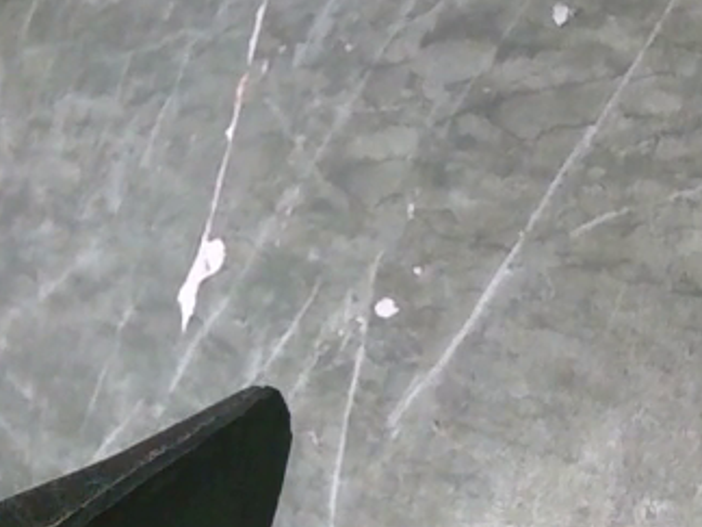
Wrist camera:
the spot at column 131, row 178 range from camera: 36.4 cm
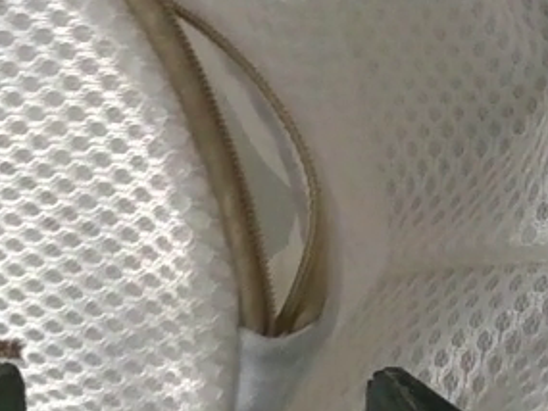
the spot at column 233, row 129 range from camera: 15.2 cm
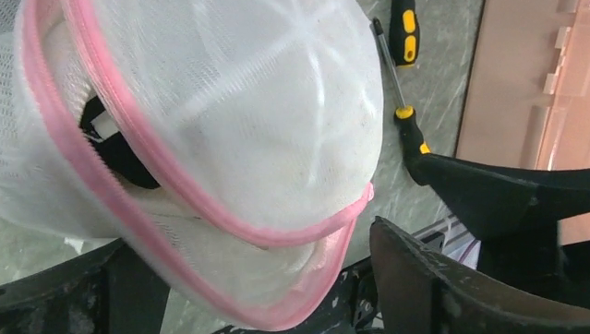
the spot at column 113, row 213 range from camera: 10.2 cm
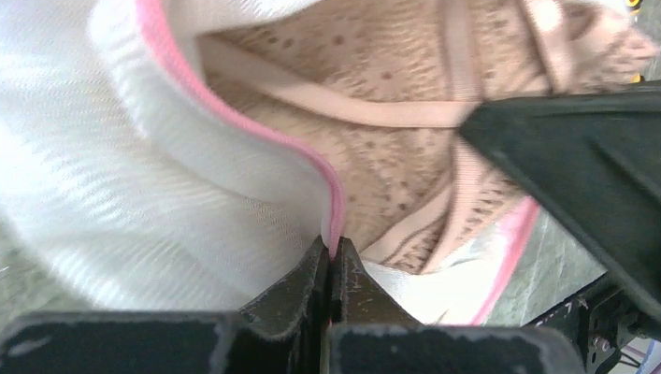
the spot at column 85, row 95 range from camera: 13.0 cm
